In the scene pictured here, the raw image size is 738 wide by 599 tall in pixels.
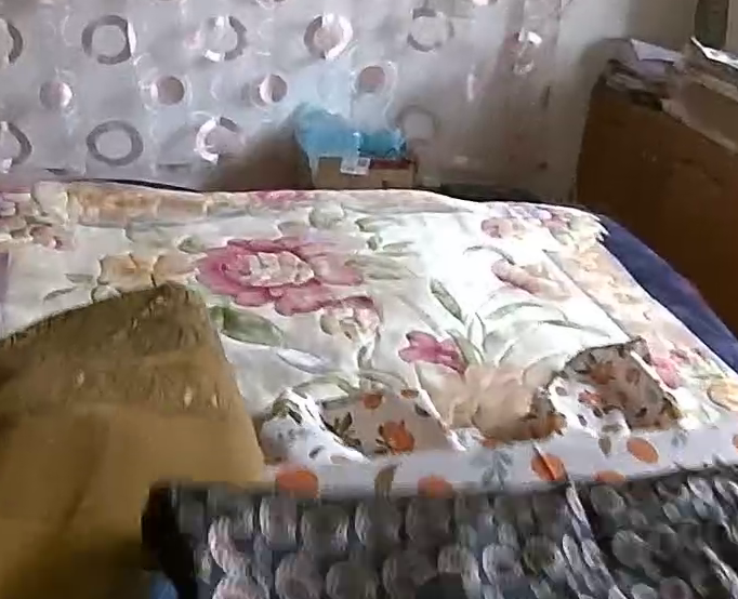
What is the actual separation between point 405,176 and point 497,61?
50.3 centimetres

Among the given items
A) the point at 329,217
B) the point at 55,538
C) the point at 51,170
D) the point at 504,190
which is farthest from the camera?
the point at 504,190

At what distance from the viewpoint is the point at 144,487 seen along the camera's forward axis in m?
0.196

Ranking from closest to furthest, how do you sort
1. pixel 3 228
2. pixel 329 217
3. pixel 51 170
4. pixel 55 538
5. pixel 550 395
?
pixel 55 538 < pixel 550 395 < pixel 3 228 < pixel 329 217 < pixel 51 170

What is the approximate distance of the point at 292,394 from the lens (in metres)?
0.748

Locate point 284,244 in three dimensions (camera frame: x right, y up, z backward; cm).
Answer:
(-13.9, 9.2, -111.3)

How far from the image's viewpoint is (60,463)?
195 mm

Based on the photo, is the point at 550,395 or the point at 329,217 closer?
the point at 550,395

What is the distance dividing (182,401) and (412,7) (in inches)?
70.88

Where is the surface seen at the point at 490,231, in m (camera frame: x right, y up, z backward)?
(0.235, 0.135, -1.289)

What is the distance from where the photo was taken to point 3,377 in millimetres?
241

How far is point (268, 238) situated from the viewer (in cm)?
113.2

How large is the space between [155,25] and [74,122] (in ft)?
1.125

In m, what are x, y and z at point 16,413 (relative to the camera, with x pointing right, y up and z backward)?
(-0.124, -0.037, -0.212)

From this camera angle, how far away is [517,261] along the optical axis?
1191 mm

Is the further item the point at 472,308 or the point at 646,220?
the point at 646,220

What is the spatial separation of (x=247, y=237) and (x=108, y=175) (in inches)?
33.56

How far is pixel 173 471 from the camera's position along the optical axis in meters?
0.206

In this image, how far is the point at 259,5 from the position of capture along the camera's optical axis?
168.1 centimetres

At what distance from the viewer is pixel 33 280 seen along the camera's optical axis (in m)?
0.873

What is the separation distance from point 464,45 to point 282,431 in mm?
1596

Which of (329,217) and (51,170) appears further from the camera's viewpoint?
(51,170)

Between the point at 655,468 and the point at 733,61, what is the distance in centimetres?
172.6
